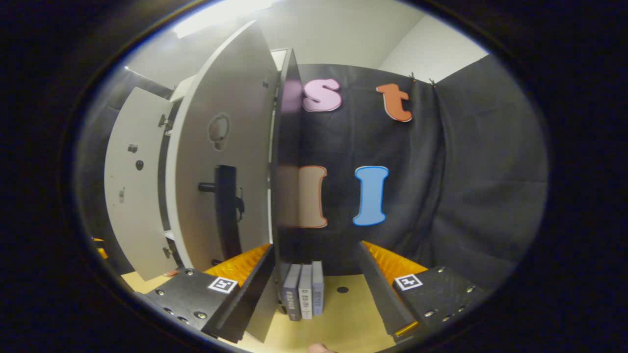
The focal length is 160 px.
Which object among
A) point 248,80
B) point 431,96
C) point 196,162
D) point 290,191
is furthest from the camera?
point 431,96

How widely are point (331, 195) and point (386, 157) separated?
0.321 meters

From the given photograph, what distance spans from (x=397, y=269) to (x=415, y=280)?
0.025m

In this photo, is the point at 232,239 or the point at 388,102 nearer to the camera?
the point at 232,239

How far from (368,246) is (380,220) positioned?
61.8 centimetres

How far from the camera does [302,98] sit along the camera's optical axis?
2.158ft

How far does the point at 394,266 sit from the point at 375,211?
629mm

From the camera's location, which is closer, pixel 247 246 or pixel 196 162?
pixel 196 162

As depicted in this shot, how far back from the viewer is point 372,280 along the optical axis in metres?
0.091

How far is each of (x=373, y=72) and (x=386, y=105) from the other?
27.1 centimetres

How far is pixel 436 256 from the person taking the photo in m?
0.566

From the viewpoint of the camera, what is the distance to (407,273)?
76mm

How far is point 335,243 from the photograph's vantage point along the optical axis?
2.252 ft

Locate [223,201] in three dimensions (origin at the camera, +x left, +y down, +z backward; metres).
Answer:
(0.082, 0.022, -0.123)

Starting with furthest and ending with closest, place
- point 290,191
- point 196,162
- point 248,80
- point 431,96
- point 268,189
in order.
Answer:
point 431,96 → point 290,191 → point 268,189 → point 248,80 → point 196,162

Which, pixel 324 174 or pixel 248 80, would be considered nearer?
pixel 248 80

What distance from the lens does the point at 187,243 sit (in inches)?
4.11

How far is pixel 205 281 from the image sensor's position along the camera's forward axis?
5.8 centimetres

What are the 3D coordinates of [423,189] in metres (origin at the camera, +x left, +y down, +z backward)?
(-0.536, 0.049, -0.643)

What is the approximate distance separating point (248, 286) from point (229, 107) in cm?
23.1

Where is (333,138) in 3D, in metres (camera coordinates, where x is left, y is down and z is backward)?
(-0.083, -0.206, -0.660)

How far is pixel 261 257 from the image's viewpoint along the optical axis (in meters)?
0.114

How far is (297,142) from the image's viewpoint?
59.3 centimetres
